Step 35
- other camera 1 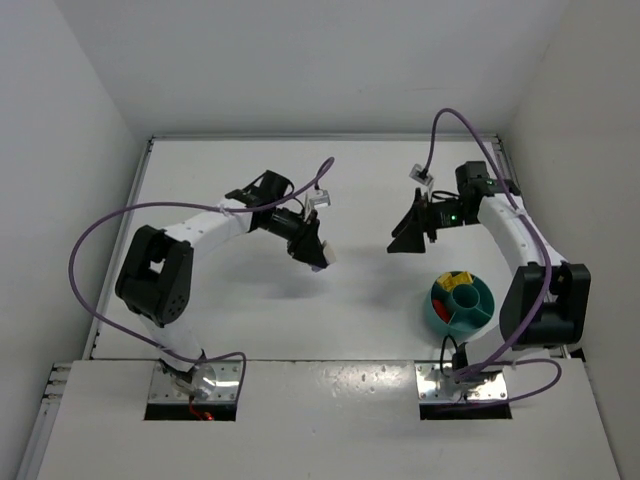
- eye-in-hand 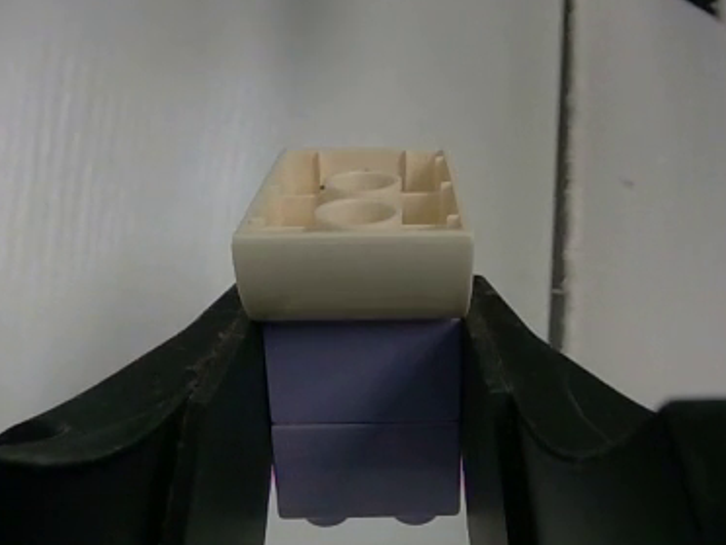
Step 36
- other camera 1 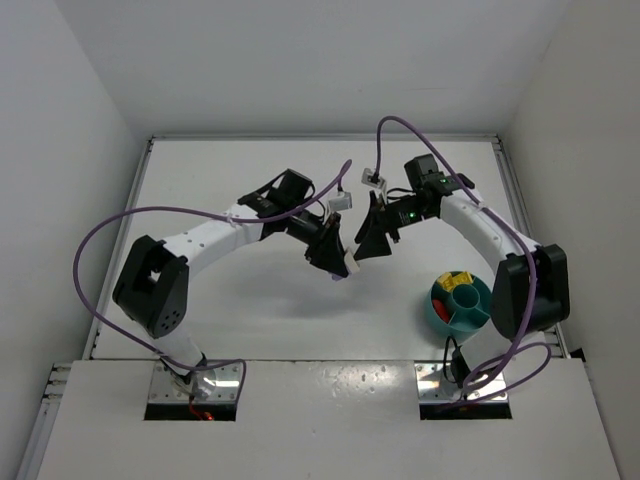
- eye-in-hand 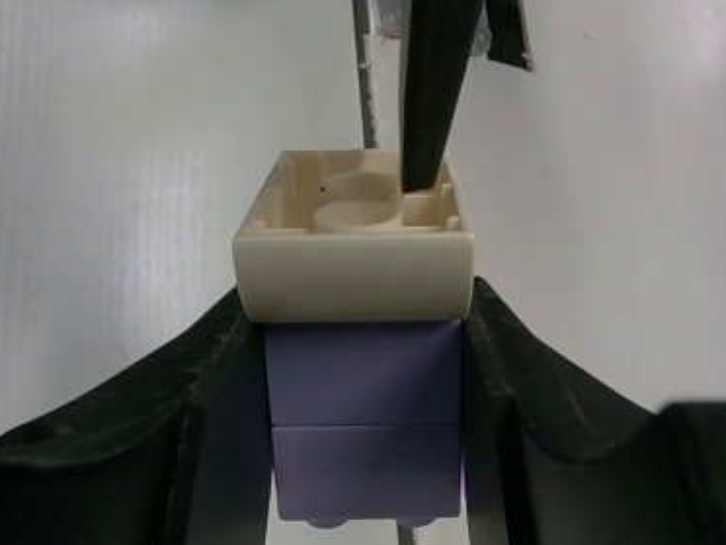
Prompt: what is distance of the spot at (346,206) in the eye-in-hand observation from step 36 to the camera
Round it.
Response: 12 cm

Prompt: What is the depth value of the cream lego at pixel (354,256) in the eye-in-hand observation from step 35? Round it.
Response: 10 cm

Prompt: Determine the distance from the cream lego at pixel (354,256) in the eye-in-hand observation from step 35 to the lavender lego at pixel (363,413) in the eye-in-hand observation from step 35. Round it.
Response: 3 cm

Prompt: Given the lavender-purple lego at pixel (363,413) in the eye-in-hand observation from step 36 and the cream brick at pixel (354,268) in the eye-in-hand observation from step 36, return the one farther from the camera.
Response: the lavender-purple lego

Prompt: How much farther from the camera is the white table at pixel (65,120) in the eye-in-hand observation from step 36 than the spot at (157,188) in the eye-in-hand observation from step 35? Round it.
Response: 4 cm

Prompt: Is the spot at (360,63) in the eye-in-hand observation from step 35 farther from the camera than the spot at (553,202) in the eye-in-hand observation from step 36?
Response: nope

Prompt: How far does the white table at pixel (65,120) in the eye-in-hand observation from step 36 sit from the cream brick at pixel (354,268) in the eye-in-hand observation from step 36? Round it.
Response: 24 cm

